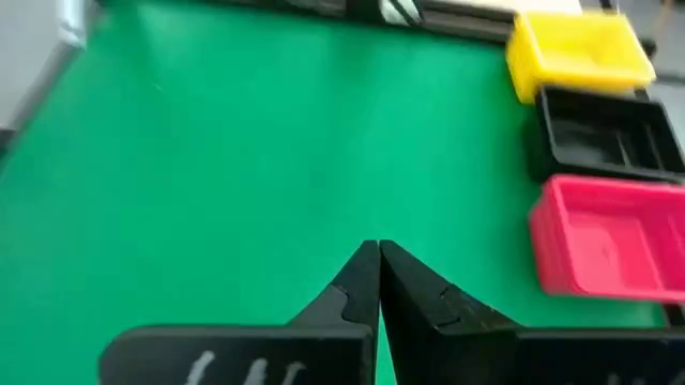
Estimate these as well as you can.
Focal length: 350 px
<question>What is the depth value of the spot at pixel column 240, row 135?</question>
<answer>396 mm</answer>
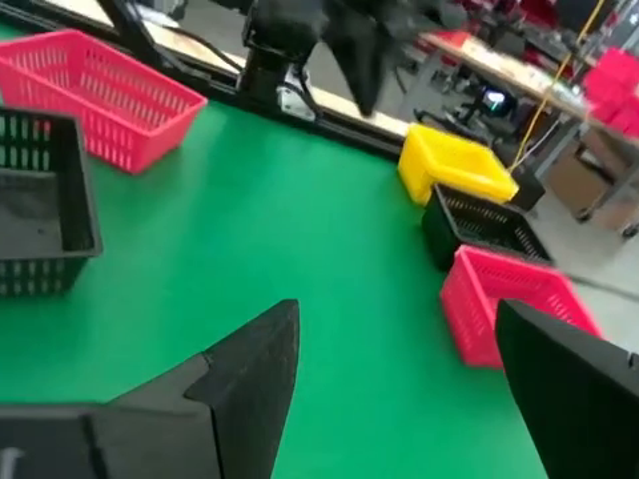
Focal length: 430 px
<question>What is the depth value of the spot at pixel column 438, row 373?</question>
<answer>374 mm</answer>
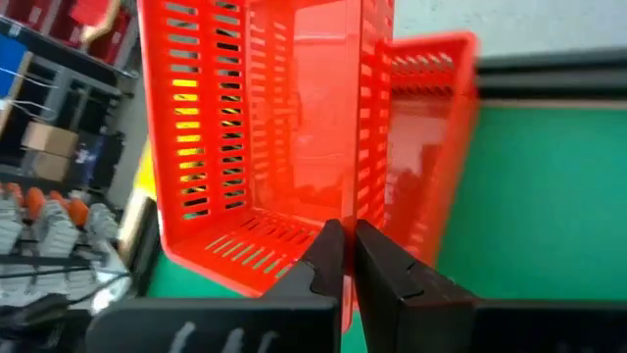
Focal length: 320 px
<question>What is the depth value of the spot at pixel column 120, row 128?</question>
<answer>3296 mm</answer>
